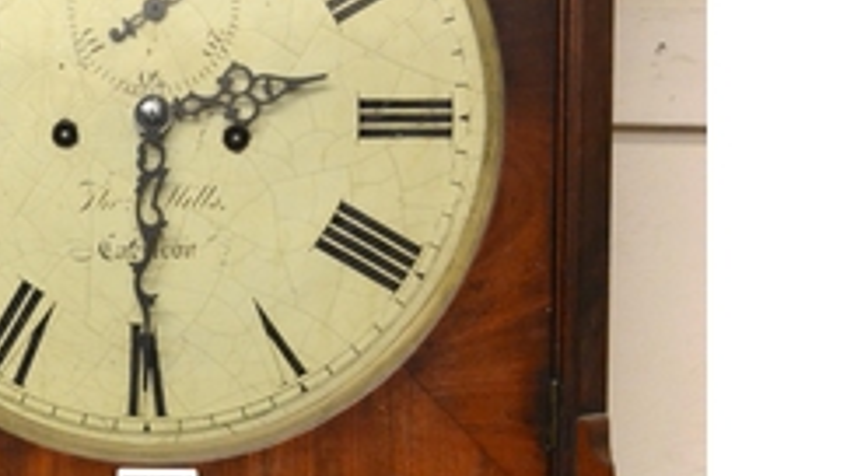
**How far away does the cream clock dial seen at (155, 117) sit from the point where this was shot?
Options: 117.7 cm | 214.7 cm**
117.7 cm

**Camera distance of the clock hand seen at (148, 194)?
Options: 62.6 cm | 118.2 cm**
118.2 cm

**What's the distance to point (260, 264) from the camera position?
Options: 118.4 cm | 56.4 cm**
118.4 cm

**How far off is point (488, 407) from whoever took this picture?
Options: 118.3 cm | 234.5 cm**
118.3 cm

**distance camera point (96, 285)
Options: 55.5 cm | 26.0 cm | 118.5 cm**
118.5 cm

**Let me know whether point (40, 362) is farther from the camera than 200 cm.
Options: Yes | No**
No

